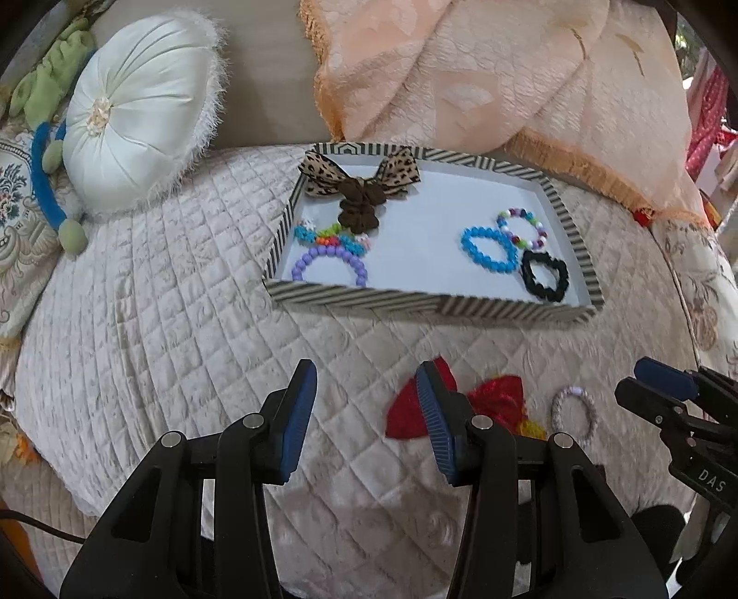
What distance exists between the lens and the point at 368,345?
23.3 cm

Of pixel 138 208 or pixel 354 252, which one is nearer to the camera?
pixel 354 252

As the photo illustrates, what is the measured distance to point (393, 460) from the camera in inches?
7.19

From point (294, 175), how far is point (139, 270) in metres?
0.247

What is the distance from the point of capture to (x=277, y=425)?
76mm

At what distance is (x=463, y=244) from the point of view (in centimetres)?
28.3

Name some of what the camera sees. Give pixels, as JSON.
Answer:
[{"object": "small multicolour bracelet", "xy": [330, 237]}]

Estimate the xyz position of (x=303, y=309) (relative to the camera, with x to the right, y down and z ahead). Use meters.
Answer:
(-0.055, 0.007, 0.250)

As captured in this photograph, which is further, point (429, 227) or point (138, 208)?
point (138, 208)

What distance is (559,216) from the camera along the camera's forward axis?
296 mm

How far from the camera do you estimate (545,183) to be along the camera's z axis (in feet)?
1.048

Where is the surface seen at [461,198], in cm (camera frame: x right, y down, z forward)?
(12.2, -13.0, 32.9)

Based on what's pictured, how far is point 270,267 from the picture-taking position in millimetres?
234

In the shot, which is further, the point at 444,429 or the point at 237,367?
the point at 237,367

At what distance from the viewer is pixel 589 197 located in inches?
14.56

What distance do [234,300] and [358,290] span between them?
0.417 feet

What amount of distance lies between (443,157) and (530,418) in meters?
0.325

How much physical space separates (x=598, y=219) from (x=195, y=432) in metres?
0.595
